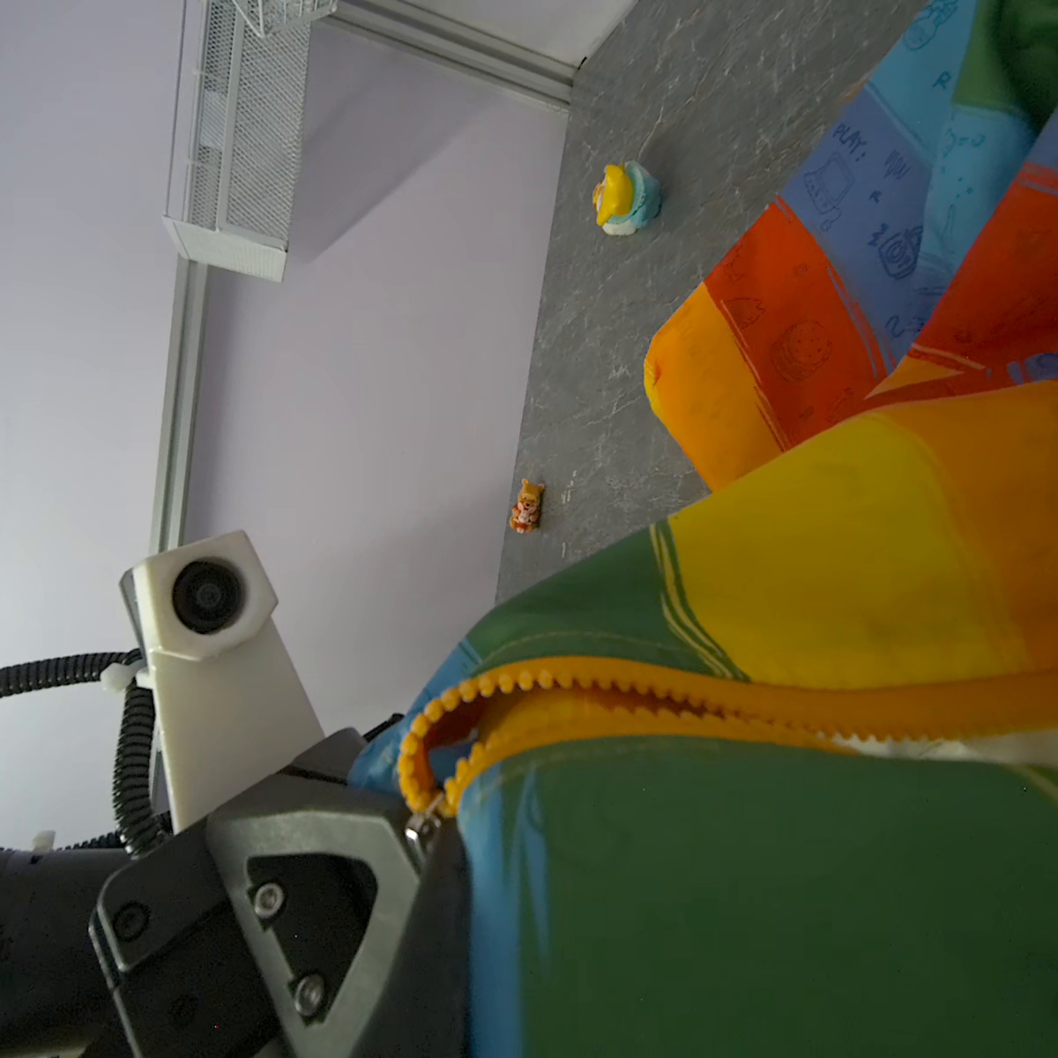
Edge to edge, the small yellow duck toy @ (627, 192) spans 4.9 centimetres.
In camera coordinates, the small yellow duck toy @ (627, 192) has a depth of 43.9 centimetres.
